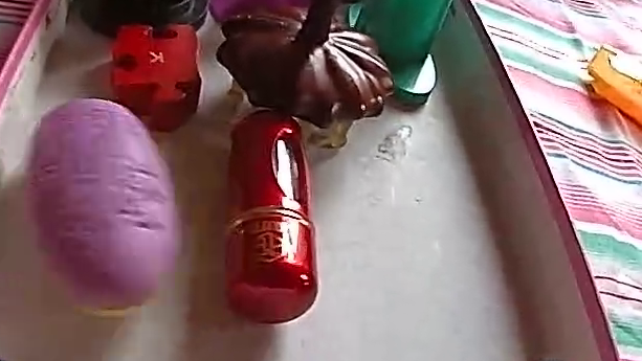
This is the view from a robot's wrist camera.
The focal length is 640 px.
> How wide is the small red block where the fingers would close on it? Round it. Write numbers in words.
three centimetres
> Pick the nearer of the small red block and the green upright tube.
the small red block
> Which is farther away in this picture, the pink-rimmed white tray or the glossy red cylinder?
the pink-rimmed white tray
